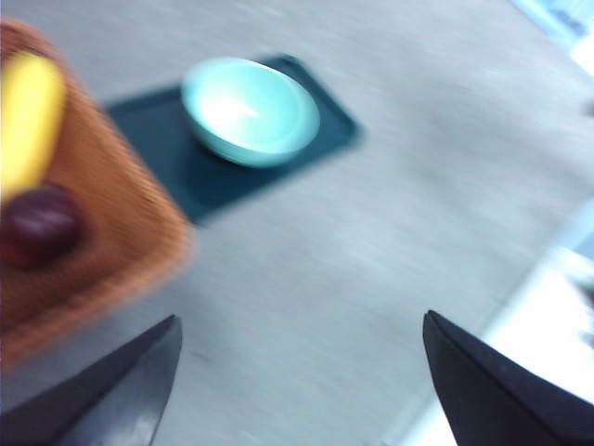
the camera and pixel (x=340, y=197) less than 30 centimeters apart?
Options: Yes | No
No

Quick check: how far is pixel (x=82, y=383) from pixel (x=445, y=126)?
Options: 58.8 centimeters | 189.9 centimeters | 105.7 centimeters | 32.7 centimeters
58.8 centimeters

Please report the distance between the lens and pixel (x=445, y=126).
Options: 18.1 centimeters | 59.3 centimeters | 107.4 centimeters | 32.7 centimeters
59.3 centimeters

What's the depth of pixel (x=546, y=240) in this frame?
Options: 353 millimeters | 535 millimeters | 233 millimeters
535 millimeters

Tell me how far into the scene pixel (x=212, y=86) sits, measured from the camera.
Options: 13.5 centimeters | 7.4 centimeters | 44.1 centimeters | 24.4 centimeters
44.1 centimeters

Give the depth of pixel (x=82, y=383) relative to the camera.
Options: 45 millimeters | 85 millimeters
85 millimeters

